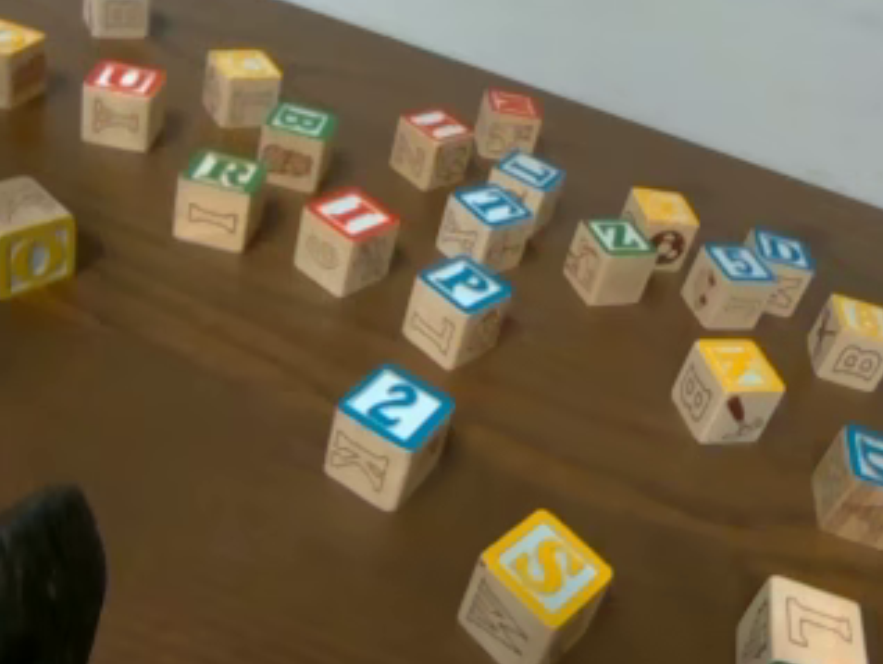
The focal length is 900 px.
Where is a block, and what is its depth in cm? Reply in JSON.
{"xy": [540, 576], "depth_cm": 25.3}
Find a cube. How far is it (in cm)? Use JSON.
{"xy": [392, 415], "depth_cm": 28.9}
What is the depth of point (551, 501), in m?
0.317
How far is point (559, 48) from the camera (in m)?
0.603
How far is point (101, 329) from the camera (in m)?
0.327
